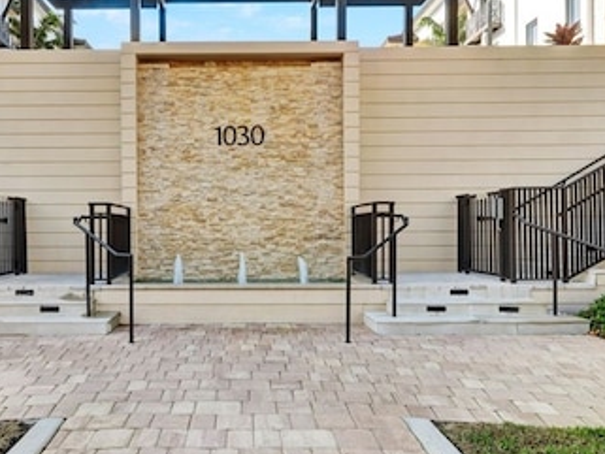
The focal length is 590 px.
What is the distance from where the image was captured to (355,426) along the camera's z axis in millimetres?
3747

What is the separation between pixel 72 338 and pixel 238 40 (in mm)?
5231

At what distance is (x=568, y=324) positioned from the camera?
7047 mm

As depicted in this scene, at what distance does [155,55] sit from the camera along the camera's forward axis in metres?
9.00

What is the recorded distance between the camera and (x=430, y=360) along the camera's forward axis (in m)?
5.65

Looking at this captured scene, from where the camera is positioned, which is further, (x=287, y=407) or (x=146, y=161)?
(x=146, y=161)

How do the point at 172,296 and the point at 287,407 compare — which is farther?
the point at 172,296

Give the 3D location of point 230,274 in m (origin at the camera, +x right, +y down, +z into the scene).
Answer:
(-1.16, 0.74, 9.11)

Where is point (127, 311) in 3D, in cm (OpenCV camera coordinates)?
(-227, 109, 729)

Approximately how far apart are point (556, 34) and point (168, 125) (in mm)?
9451

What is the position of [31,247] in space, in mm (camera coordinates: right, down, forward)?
(-4331, 327, 8859)

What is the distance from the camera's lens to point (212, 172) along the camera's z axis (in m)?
9.16

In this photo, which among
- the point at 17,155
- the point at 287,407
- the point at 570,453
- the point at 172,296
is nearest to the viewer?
the point at 570,453

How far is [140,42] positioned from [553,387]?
24.1 feet

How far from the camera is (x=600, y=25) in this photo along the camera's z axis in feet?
61.8

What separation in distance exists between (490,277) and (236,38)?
5.20m

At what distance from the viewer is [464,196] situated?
921 cm

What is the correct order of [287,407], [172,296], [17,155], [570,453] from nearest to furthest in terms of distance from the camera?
1. [570,453]
2. [287,407]
3. [172,296]
4. [17,155]

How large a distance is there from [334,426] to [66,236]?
6617 millimetres

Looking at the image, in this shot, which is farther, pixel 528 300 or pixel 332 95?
pixel 332 95

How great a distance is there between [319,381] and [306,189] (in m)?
4.82

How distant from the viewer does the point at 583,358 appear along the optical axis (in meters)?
5.86

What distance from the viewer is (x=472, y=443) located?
346 centimetres
